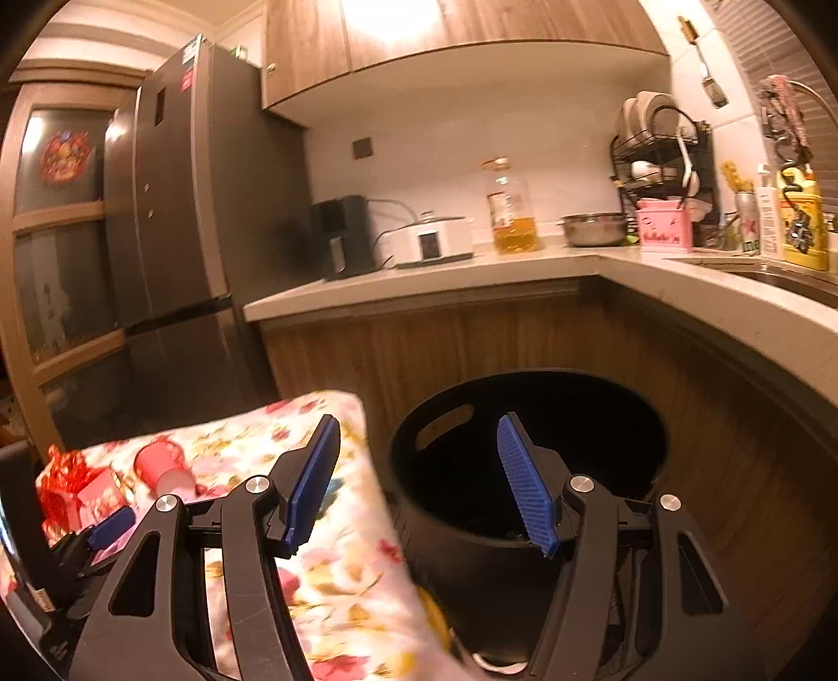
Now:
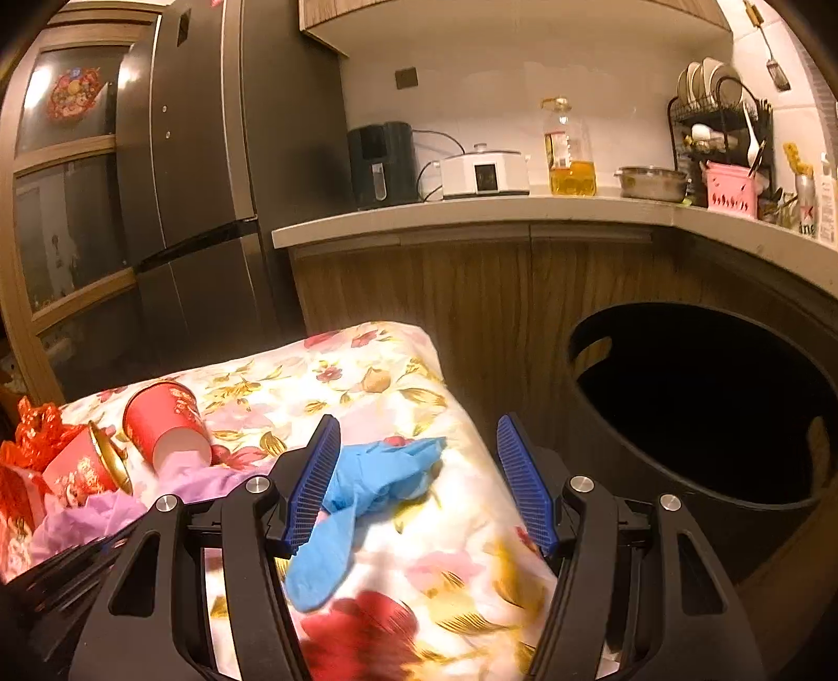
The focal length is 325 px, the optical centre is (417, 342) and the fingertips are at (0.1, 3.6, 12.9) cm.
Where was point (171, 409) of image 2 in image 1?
[167, 458]
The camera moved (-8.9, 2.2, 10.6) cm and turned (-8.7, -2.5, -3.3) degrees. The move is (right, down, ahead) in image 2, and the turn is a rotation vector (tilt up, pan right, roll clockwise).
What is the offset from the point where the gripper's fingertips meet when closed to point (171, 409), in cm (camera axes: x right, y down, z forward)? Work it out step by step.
Same point in image 1: (167, 458)
Lens distortion: too large to triangulate
Depth ≈ 18.8 cm
Right of the camera ≈ -18.5 cm
Down from the camera ≈ 5.1 cm
Offset = (right, down, depth) - fingertips = (-18.5, 5.1, 18.8) - (0.1, 3.6, 12.9) = (-18.6, 1.5, 5.9) cm
Between the fingers? no
